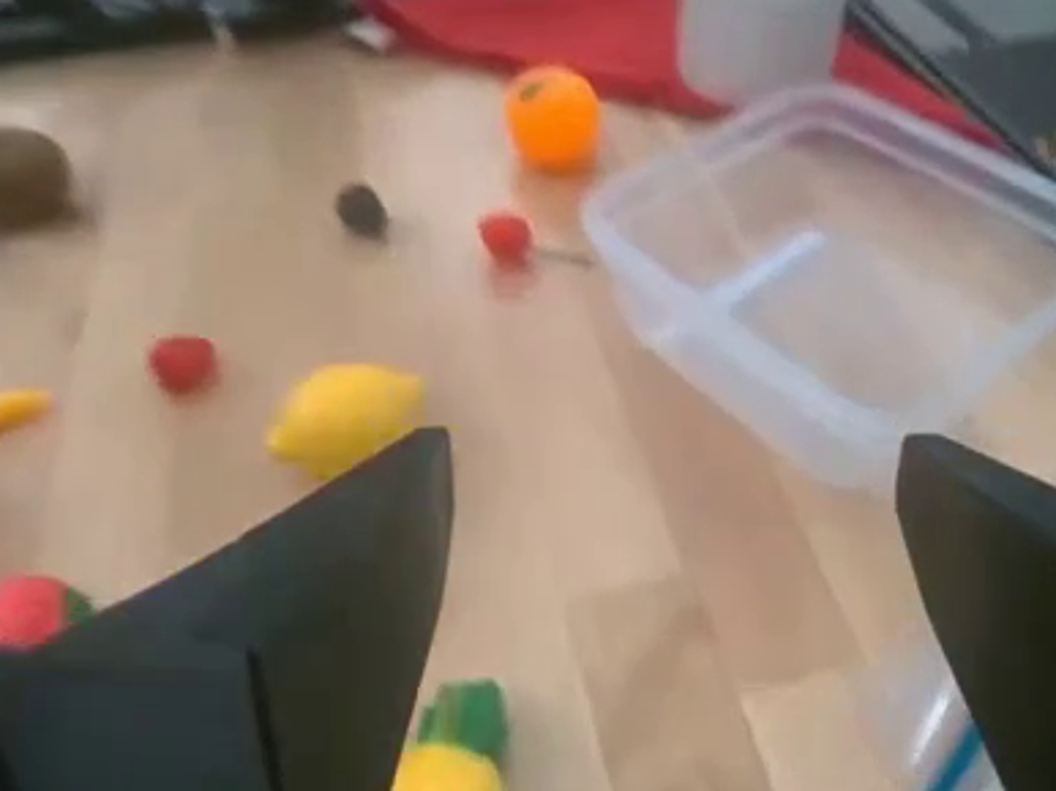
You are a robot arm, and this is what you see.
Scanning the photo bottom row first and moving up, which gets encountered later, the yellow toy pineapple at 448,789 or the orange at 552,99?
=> the orange
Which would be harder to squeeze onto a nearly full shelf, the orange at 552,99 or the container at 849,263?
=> the container
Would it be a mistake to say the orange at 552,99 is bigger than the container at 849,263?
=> yes
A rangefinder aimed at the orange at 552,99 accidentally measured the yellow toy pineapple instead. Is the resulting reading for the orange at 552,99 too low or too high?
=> too low
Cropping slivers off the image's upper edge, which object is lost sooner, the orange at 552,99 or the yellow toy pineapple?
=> the orange
